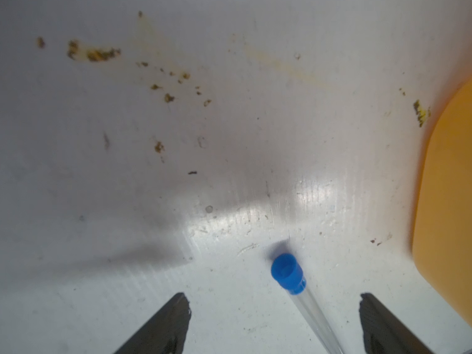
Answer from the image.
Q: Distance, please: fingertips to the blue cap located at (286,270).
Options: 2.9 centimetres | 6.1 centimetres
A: 2.9 centimetres
